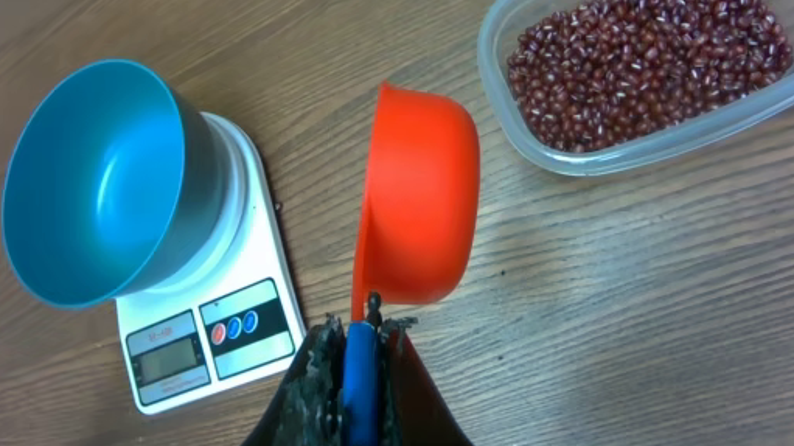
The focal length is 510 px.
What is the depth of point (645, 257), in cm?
29.3
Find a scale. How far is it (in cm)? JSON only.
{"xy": [210, 325], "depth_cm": 36.9}
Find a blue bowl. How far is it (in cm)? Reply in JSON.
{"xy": [117, 181], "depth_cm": 40.7}
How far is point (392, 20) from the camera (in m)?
0.396
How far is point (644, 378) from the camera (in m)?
0.279
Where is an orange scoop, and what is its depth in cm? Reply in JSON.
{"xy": [424, 176], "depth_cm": 11.8}
